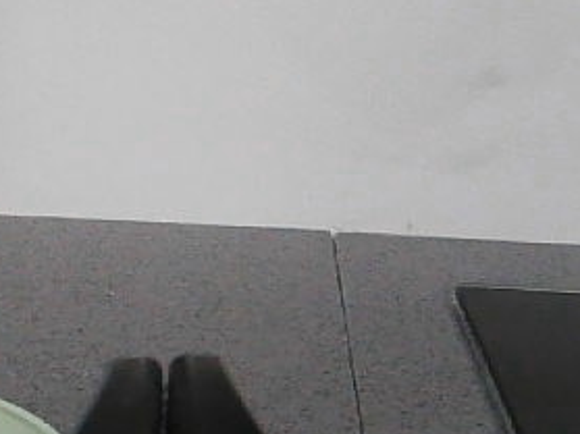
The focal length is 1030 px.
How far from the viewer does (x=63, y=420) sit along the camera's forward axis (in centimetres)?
40.0

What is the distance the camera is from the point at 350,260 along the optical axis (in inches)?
22.69

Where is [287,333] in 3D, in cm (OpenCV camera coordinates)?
(-0.1, 5.6, 49.7)

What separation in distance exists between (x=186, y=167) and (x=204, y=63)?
6.9 centimetres

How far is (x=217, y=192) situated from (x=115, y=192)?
67mm

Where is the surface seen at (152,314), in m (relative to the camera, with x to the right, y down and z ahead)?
(-0.068, 0.049, 0.510)

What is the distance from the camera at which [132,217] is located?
2.169 ft

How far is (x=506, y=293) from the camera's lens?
0.542 metres

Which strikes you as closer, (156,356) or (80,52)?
(156,356)

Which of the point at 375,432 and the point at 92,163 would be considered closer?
the point at 375,432

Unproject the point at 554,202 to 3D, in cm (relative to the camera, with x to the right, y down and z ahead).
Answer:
(16.3, -1.0, 66.5)

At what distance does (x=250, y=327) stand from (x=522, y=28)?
0.262 m

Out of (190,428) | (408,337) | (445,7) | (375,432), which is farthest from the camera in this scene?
(445,7)

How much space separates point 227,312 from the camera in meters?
0.517

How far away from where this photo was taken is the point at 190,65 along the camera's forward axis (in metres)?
0.635

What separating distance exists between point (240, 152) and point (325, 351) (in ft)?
0.682

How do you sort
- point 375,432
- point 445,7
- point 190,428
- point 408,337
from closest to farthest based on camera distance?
1. point 190,428
2. point 375,432
3. point 408,337
4. point 445,7

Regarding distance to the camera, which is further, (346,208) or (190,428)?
(346,208)

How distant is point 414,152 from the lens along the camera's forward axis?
65.4 centimetres

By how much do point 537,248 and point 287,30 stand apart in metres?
0.195

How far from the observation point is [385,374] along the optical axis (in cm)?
45.9

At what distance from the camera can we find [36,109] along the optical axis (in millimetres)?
642

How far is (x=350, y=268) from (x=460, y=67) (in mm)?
155
